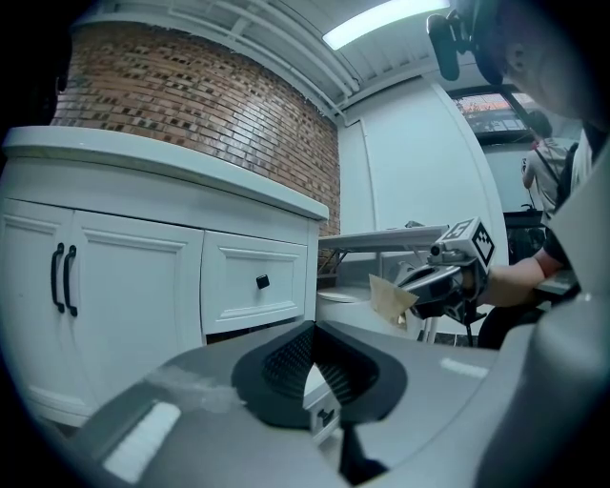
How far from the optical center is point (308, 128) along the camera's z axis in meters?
1.148

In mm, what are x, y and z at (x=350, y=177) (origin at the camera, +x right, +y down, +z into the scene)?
(437, -689, 1343)

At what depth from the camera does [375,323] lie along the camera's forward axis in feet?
2.008

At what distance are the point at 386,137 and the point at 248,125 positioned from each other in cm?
123.9

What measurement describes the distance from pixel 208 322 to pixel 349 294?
0.706 metres

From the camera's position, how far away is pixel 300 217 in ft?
1.448

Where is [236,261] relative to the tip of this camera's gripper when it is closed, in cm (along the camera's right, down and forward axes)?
(-16.5, -1.8, 19.2)

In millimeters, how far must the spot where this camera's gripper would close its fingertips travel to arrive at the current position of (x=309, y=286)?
350

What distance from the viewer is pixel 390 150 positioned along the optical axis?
1.078 m

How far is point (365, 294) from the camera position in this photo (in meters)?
0.750

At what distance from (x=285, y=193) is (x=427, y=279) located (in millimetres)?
351

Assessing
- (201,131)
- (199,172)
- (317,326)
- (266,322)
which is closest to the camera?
(317,326)

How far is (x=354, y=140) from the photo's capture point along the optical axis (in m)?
1.341

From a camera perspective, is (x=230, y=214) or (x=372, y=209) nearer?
(x=230, y=214)

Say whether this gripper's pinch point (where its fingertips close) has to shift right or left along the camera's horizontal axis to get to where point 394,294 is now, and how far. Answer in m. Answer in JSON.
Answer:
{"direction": "right", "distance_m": 0.098}

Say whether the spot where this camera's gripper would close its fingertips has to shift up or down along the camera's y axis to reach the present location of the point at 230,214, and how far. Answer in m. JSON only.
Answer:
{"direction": "up", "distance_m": 0.123}

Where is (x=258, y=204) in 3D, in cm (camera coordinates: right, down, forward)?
(-12.2, -10.5, 34.7)

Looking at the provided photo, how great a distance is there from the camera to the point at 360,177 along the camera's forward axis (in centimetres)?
126.5

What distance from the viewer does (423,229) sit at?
1.525 feet

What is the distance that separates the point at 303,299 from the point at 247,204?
32.0 cm

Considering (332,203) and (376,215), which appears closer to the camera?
(376,215)

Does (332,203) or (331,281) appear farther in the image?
(332,203)

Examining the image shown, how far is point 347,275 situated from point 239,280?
106.2cm

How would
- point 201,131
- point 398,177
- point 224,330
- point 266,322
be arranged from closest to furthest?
point 224,330 → point 266,322 → point 201,131 → point 398,177

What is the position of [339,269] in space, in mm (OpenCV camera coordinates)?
(296, 214, 1275)

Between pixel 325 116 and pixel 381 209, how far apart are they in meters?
1.316

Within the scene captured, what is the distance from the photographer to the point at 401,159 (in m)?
1.010
